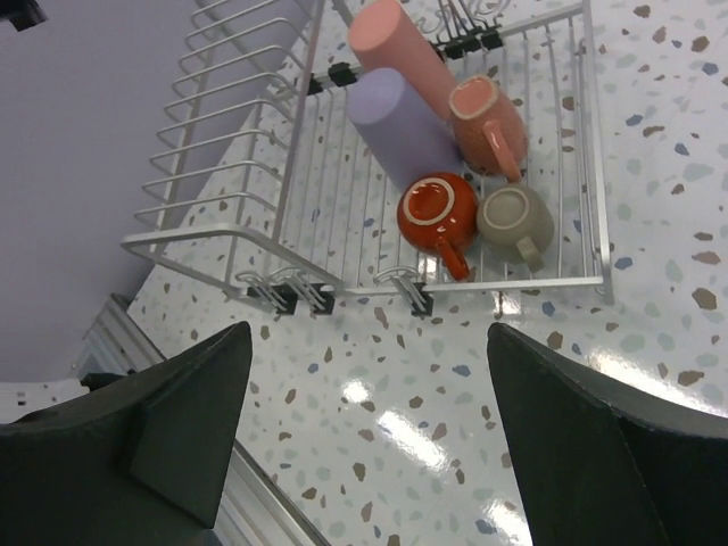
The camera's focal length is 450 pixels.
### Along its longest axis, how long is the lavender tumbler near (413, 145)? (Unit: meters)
About 0.113 m, I think.

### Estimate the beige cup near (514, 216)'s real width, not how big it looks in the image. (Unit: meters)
0.073 m

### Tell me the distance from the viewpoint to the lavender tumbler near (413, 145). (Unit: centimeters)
Around 42.6 cm.

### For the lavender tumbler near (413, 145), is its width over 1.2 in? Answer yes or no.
Yes

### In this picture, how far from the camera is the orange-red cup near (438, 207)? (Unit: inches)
16.5 in or so.

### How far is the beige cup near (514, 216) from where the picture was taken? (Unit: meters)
Depth: 0.386 m.

